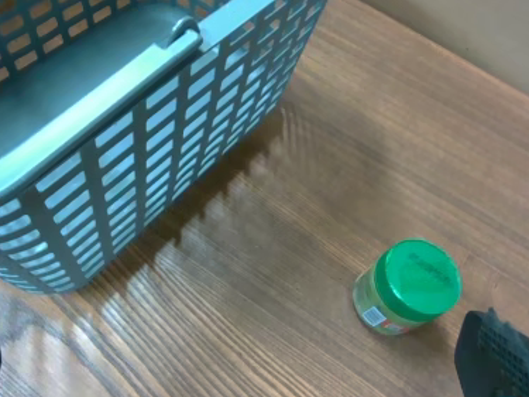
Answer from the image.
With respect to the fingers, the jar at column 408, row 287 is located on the right.
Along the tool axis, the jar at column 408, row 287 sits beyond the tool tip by 8.8 inches.
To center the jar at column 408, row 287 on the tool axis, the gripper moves 5.7 inches to the right and 6.8 inches down.
